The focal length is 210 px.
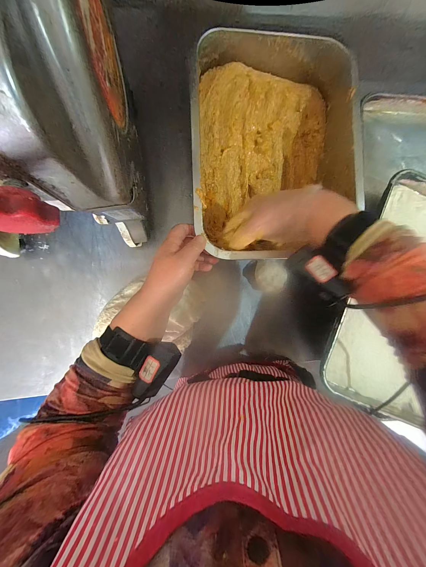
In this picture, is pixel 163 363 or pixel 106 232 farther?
pixel 106 232

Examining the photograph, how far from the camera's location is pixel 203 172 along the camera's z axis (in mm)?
380

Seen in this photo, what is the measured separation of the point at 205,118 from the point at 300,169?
21.1 centimetres

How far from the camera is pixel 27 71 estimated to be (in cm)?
10.7

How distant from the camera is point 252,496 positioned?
0.146 meters

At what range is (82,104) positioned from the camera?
0.141 meters

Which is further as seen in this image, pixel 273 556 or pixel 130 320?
pixel 130 320

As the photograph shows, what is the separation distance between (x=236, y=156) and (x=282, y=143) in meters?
0.106

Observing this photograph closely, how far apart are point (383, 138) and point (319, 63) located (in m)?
0.184

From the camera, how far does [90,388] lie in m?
0.246

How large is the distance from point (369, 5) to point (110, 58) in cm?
78.1

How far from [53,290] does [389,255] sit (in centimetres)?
53.9

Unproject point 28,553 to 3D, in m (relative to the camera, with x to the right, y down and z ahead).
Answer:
(-0.116, 0.170, 0.135)

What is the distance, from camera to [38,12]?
0.111 m

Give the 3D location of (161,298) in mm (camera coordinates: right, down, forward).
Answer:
(-63, 19, 263)

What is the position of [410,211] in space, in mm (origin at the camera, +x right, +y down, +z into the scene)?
(360, -131, 392)

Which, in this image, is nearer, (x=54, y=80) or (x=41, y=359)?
(x=54, y=80)

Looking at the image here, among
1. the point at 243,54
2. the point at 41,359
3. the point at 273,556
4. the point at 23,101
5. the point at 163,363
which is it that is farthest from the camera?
the point at 41,359

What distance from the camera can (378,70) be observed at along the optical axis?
48.4 cm

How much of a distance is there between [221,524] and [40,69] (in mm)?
297

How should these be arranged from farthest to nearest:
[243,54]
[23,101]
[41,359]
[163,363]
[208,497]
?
[41,359]
[243,54]
[163,363]
[208,497]
[23,101]

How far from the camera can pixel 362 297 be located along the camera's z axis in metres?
0.221

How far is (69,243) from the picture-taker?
44.3cm
